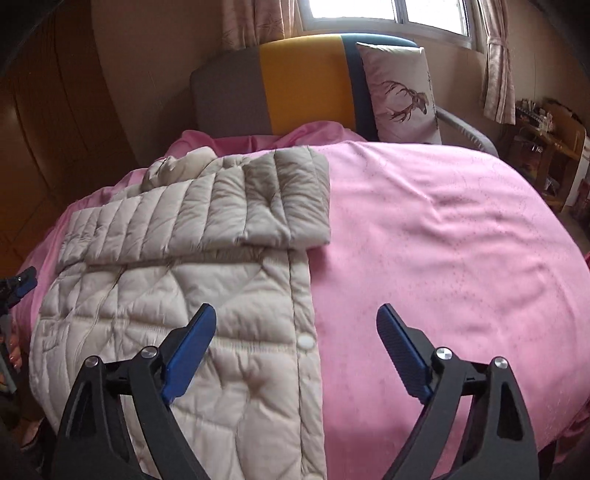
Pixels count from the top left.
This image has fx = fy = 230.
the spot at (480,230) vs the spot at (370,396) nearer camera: The spot at (370,396).
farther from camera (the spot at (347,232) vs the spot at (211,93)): The spot at (211,93).
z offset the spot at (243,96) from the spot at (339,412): 0.70 m.
